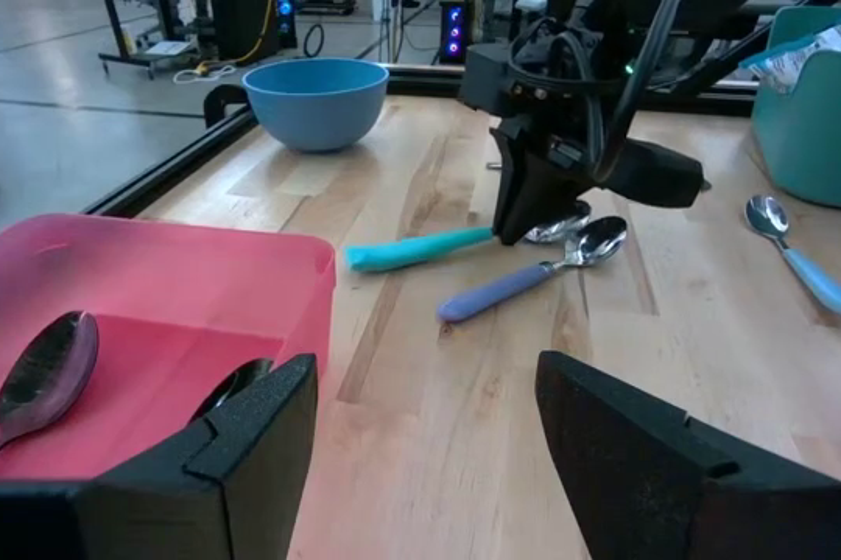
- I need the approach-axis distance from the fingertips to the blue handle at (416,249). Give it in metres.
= 0.244
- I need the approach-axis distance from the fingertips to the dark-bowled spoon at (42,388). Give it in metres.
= 0.114
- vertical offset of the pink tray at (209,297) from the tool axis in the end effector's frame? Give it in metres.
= down by 0.052
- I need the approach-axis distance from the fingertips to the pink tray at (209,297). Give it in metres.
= 0.177
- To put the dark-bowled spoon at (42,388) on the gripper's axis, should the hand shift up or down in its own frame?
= down
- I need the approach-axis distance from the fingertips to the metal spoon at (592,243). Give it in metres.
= 0.254
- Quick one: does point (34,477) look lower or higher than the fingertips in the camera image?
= Lower
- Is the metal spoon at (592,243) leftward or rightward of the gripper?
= right
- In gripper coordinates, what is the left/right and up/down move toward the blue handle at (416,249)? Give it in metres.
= right by 0.014, down by 0.042
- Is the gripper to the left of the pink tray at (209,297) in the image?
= No
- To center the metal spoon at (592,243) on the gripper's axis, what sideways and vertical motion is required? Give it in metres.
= right by 0.140, down by 0.040
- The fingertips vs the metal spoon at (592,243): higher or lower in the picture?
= Lower
